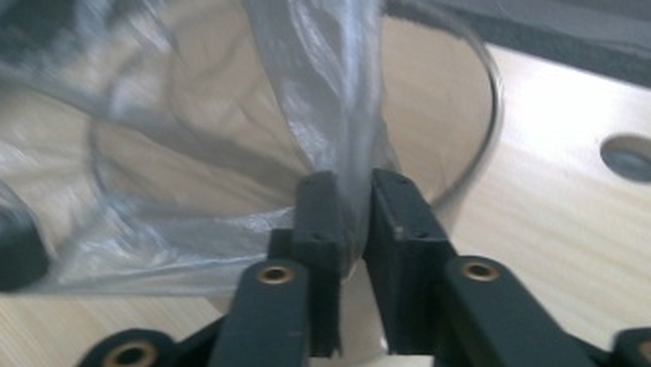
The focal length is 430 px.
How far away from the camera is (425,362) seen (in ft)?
0.826

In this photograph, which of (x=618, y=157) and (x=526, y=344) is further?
(x=618, y=157)

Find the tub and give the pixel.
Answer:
[460,106]

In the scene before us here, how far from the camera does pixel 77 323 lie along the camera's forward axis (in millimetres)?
286

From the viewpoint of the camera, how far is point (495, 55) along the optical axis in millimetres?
417

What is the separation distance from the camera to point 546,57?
4.491 feet

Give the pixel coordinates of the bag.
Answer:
(192, 86)

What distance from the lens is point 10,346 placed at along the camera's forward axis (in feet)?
0.920

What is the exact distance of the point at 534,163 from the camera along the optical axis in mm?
333

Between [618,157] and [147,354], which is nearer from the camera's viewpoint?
[147,354]

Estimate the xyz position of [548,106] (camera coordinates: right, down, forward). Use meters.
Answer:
(0.192, -0.067, 0.369)

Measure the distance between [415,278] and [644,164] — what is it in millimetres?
333

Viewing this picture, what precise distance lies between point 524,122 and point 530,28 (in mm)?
1328

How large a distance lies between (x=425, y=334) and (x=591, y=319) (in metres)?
0.231

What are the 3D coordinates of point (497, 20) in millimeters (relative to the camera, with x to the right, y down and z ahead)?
(613, -583, 1519)

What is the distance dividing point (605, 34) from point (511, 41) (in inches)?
11.71

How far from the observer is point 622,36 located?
1.399m

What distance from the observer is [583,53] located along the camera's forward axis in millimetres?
1364

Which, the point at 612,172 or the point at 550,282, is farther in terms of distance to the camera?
the point at 612,172
